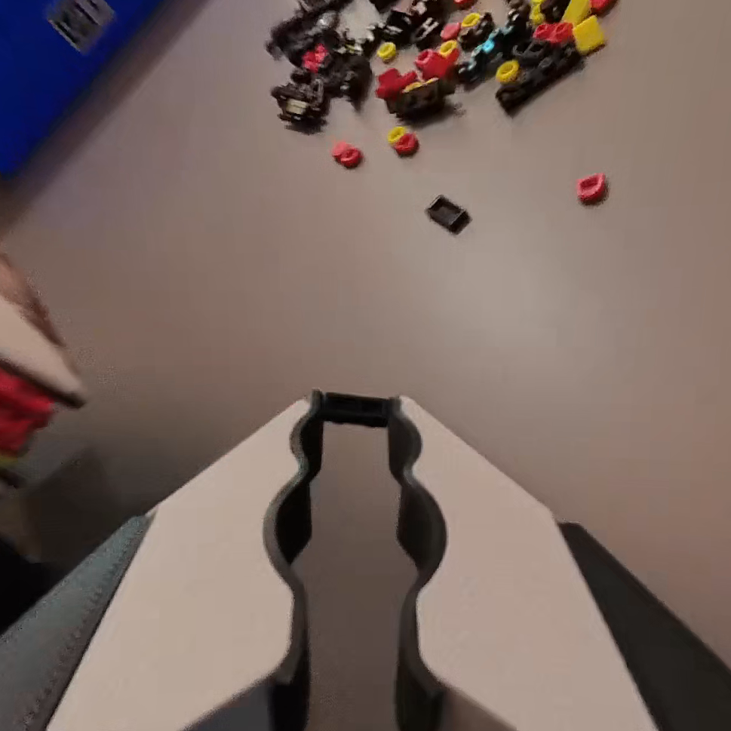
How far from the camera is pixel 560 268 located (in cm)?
18.7

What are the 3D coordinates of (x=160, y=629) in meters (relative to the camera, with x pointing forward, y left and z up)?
(0.071, 0.026, -0.034)

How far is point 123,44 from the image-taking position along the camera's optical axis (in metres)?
0.51

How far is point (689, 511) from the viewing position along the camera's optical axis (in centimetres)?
13.4

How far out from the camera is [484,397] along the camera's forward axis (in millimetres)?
178

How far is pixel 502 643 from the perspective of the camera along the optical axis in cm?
7.0

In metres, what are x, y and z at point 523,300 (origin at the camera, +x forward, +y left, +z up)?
(0.189, -0.048, 0.017)

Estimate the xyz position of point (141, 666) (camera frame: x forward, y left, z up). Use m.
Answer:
(0.066, 0.026, -0.036)

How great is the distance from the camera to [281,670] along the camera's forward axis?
0.07 m

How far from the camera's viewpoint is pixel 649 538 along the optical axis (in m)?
0.14

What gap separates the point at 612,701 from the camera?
0.06m

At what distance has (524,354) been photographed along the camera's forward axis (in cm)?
17.8
